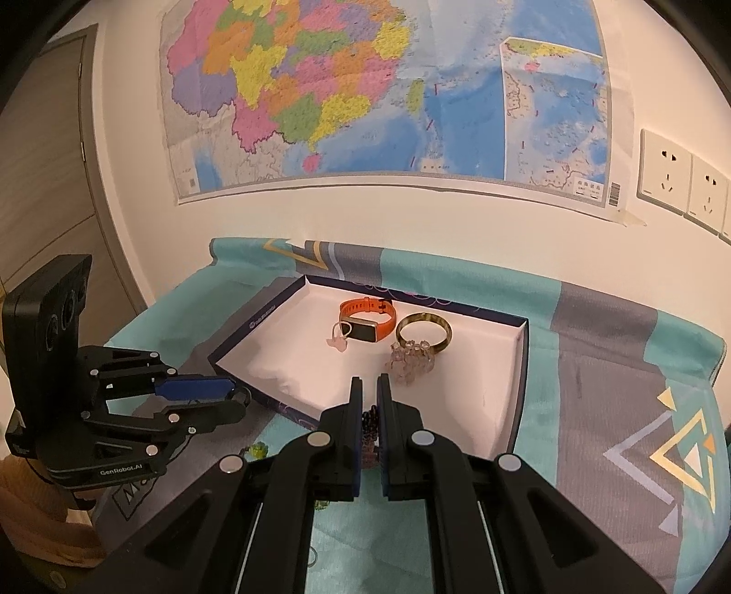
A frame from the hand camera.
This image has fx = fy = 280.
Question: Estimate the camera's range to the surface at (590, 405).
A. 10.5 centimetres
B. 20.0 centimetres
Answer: B

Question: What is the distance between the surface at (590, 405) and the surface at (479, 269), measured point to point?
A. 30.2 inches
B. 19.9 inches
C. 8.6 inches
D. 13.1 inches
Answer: C

